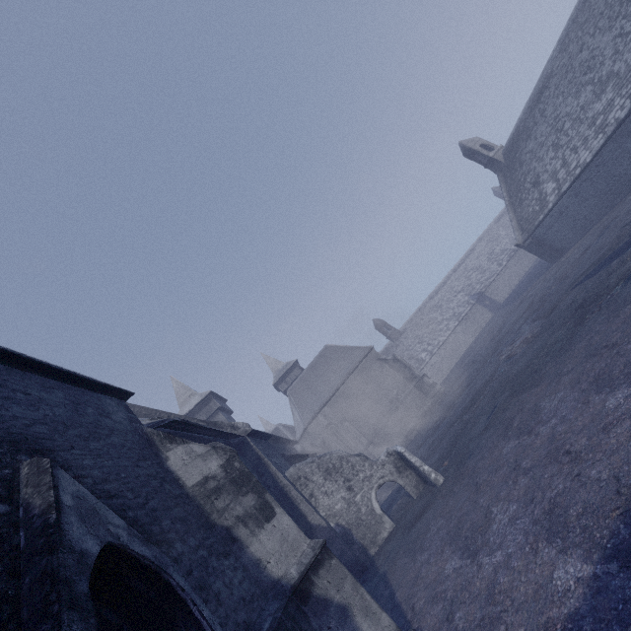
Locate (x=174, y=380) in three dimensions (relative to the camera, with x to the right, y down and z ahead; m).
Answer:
(-13.65, 6.23, 30.44)

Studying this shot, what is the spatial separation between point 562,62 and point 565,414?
26034 mm

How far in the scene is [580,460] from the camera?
5422mm

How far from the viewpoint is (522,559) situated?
16.3 feet

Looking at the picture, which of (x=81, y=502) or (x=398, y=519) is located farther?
(x=398, y=519)

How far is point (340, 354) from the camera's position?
3322 centimetres

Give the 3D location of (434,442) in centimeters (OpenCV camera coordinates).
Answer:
(657, 701, 1745)

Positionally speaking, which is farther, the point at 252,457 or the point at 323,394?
the point at 323,394

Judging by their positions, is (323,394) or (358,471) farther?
(323,394)

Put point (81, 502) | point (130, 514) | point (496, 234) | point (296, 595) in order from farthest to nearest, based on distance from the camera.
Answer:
point (496, 234) → point (296, 595) → point (130, 514) → point (81, 502)

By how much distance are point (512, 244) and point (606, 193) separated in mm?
30986

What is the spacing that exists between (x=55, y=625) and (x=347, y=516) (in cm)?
1273

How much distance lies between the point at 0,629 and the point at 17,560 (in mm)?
555

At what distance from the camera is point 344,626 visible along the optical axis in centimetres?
522

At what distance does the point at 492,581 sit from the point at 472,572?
2.48 ft

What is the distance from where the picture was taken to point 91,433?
504 cm

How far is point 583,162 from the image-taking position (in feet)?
64.2

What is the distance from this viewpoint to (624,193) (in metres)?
19.2

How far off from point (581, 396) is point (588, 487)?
2806mm

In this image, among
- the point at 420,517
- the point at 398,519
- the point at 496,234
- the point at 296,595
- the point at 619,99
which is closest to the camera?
the point at 296,595

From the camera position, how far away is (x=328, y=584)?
18.5ft

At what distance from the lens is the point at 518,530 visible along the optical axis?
5.56m

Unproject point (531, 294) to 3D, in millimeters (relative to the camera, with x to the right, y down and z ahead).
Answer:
(16827, -1648, 24531)
